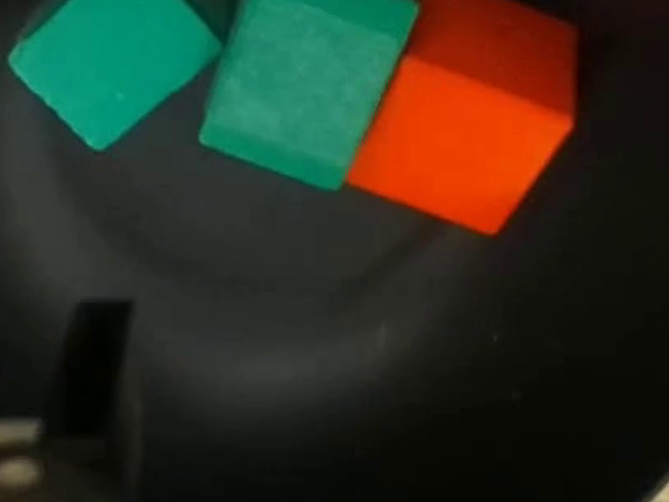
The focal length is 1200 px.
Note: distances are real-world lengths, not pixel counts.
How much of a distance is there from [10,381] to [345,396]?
72 mm

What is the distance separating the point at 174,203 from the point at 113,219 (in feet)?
0.04

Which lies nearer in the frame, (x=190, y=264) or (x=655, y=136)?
(x=655, y=136)

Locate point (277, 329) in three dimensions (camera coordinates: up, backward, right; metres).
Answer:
(-0.018, -0.267, -0.013)

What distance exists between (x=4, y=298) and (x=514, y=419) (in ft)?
0.36

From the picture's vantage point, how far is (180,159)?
256 millimetres

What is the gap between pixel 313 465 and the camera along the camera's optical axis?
0.831 feet

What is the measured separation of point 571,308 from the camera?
24.1 centimetres

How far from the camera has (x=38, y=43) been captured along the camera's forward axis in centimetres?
21.1

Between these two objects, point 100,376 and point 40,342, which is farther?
point 40,342

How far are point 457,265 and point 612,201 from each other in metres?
0.04

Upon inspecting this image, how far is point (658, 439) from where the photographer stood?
0.21m

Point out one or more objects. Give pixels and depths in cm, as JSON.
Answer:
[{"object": "red block", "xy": [471, 125], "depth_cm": 20.8}, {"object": "black bowl", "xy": [228, 308], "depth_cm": 26.7}]

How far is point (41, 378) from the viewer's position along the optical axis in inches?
9.91

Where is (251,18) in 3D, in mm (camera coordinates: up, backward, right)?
(38, -197, -14)

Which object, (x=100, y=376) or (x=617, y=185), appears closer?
(x=100, y=376)

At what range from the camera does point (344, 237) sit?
0.857 feet

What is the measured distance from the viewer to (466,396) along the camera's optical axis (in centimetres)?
24.9
